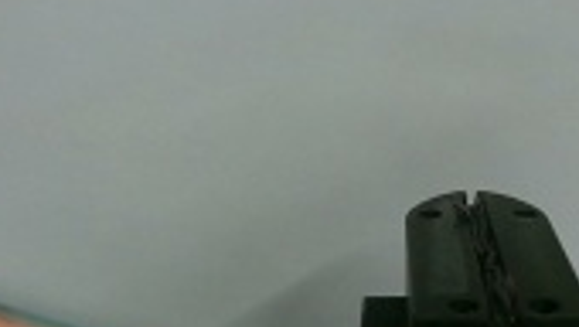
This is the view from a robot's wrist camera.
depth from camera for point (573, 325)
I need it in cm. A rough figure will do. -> 7 cm
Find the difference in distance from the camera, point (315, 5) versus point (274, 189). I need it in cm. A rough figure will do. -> 3 cm
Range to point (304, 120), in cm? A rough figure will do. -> 15 cm
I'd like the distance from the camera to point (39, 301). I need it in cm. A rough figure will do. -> 13 cm
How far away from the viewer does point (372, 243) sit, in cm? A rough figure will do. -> 14 cm
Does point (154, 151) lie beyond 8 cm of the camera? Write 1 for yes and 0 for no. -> 1
